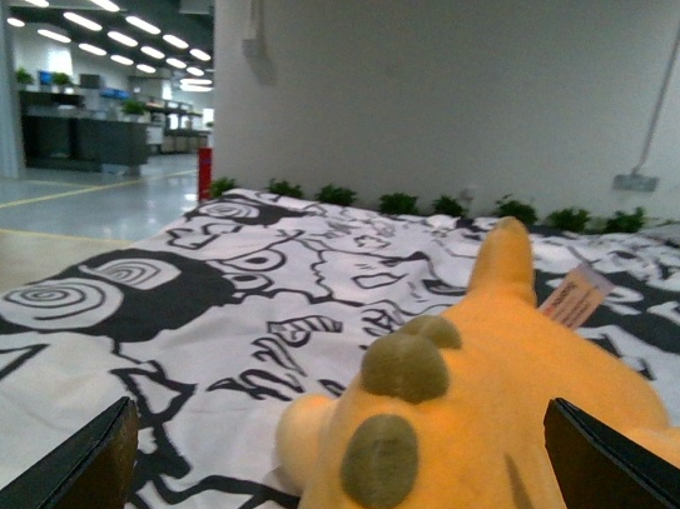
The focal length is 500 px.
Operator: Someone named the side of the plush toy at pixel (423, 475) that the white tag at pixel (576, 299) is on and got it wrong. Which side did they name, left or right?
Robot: Left.
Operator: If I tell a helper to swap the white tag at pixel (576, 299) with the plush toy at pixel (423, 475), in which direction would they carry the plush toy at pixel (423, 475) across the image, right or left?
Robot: Right.
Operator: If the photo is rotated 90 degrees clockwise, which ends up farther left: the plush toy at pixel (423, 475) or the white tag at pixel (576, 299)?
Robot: The plush toy.
